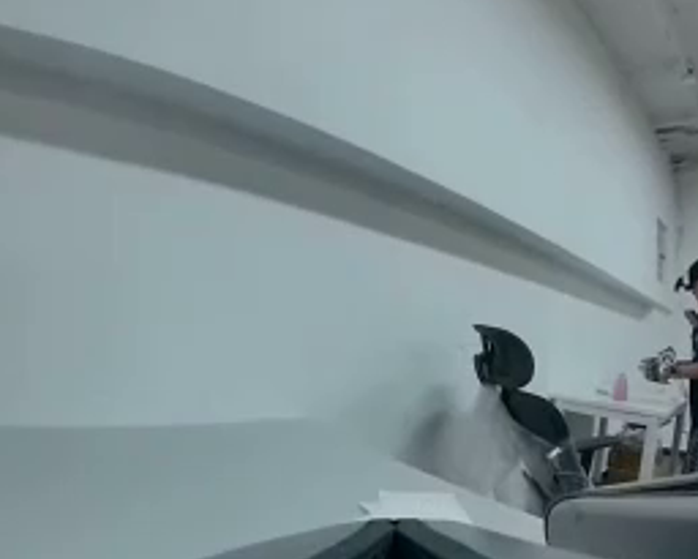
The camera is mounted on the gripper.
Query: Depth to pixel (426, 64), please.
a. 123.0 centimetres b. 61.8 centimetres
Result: a
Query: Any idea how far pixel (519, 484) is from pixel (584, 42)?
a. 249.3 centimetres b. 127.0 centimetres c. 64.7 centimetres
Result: a
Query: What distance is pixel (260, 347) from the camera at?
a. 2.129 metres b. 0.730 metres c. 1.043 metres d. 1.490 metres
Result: c
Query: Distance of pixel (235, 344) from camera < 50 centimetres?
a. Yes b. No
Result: b
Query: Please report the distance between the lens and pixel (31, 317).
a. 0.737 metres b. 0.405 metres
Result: a
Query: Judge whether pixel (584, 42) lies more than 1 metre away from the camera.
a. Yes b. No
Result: a
